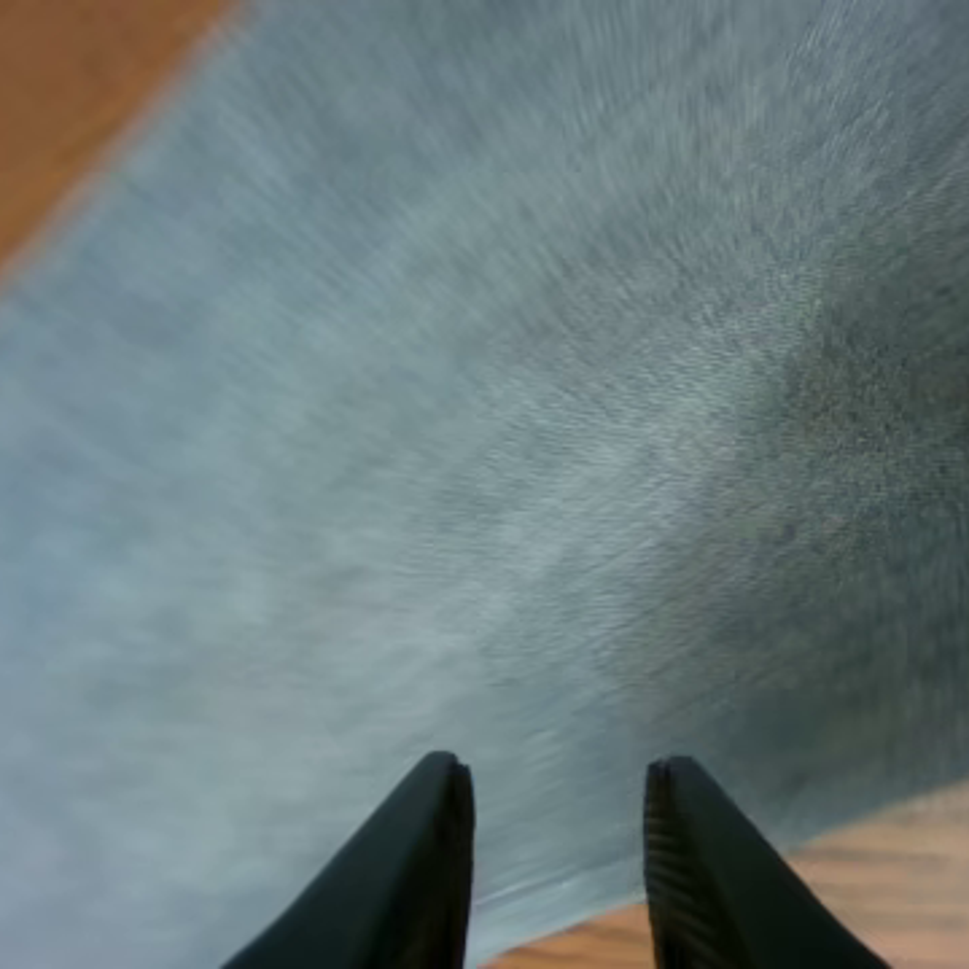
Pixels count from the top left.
Relative to the claw's center line in the wrist camera, how far up or down is the denim in cm? Positive means down. Answer: -2.8
how much left or right till im lined up with the denim
Measure in cm. Positive means right. Answer: +2.9
How far ahead of the fingertips, along the gripper's axis, is the denim in cm? Answer: 5.8
